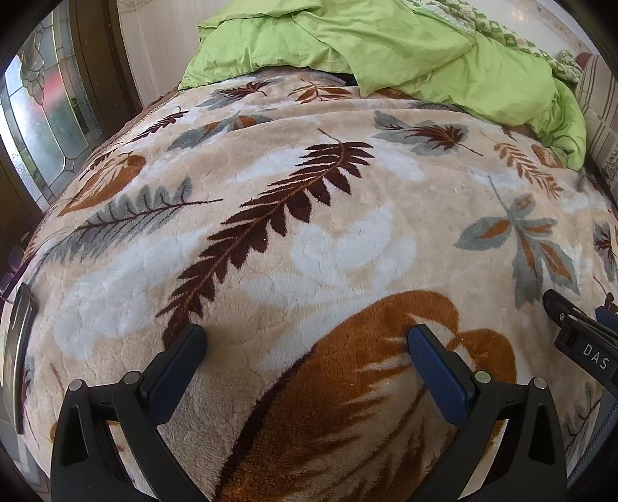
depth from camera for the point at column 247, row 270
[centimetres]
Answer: 12.9 cm
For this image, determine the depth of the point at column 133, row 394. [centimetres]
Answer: 5.2 cm
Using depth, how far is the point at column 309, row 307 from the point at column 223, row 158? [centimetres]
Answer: 16.0 cm
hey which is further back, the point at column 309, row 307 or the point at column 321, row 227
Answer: the point at column 321, row 227
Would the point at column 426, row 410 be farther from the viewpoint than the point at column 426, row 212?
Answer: no
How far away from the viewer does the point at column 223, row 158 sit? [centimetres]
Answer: 19.5 cm
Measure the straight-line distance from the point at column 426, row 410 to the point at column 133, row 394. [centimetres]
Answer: 11.6 cm
